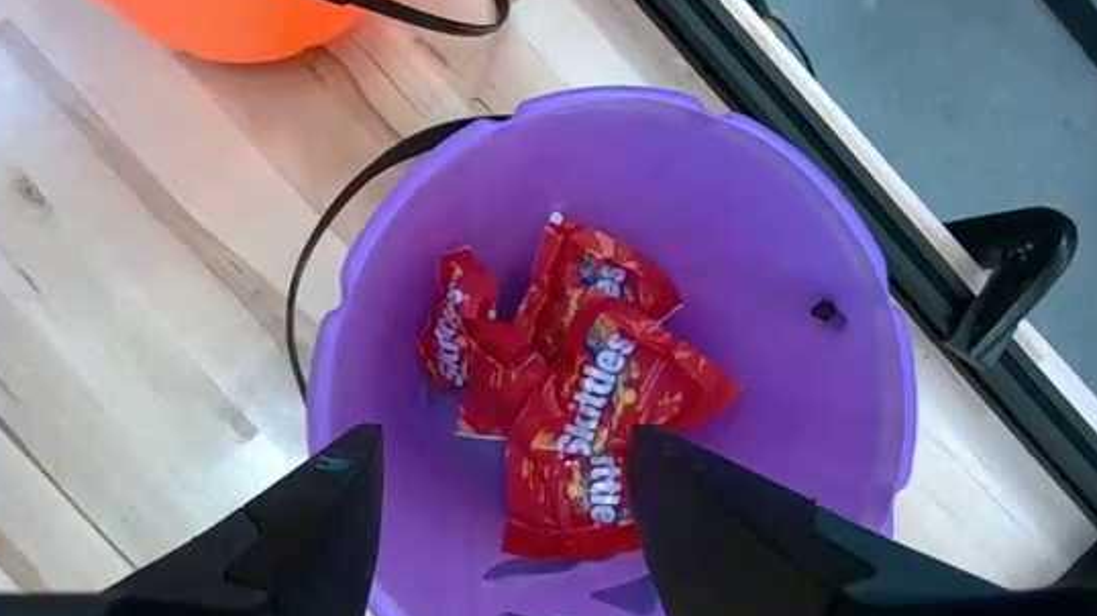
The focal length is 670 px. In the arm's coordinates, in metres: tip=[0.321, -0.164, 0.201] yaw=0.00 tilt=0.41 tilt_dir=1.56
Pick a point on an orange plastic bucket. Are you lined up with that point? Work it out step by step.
Orange plastic bucket: at (233, 23)
Spot straight below the gripper: (482, 408)
Offset right in the picture ≈ -0.096 m
Offset up in the picture ≈ 0.146 m
Picture right, in the arm's axes = (cos(yaw), sin(yaw)) = (cos(0.00), sin(0.00)) = (1.000, 0.000)
Picture up, in the arm's axes = (-sin(yaw), cos(yaw)) = (0.000, 1.000)
Move = offset right · picture right + offset up · picture up = -0.096 · (1.000, 0.000) + 0.146 · (0.000, 1.000) = (-0.096, 0.146) m
Goal = tip + move = (0.321, -0.164) + (-0.096, 0.146) = (0.225, -0.018) m
Length of the move = √((-0.096)² + 0.146²) = 0.175 m
Lined up (within 0.02 m)? 0.175 ≥ 0.02, so no
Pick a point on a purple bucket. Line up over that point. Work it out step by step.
Purple bucket: at (677, 176)
Spot straight below the gripper: (482, 408)
Offset right in the picture ≈ 0.060 m
Offset up in the picture ≈ 0.079 m
Picture right, in the arm's axes = (cos(yaw), sin(yaw)) = (cos(0.00), sin(0.00)) = (1.000, 0.000)
Picture up, in the arm's axes = (-sin(yaw), cos(yaw)) = (0.000, 1.000)
Move = offset right · picture right + offset up · picture up = 0.060 · (1.000, 0.000) + 0.079 · (0.000, 1.000) = (0.060, 0.079) m
Goal = tip + move = (0.321, -0.164) + (0.060, 0.079) = (0.381, -0.085) m
Length of the move = √(0.060² + 0.079²) = 0.099 m
Lined up already (within 0.02 m)? 0.099 ≥ 0.02, so no
